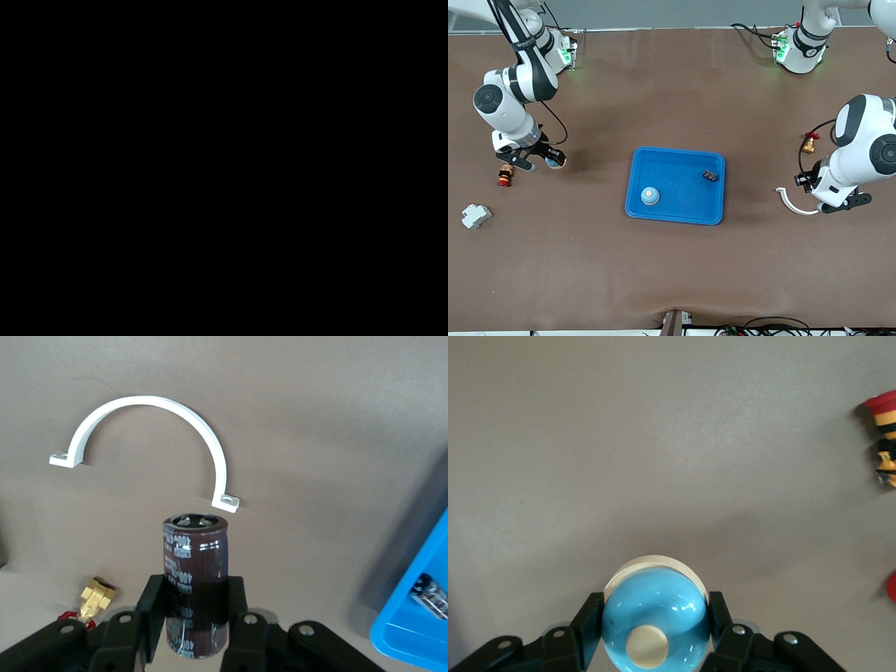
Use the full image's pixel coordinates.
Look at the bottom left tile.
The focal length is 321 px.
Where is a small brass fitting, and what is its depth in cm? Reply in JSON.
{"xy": [97, 598], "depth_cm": 37.8}
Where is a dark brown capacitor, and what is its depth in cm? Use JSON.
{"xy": [196, 583], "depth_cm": 13.5}
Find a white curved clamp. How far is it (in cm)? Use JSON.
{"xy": [150, 401], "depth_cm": 29.9}
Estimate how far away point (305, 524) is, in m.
0.354
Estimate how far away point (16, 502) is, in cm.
36.8
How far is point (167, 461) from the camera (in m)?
0.340
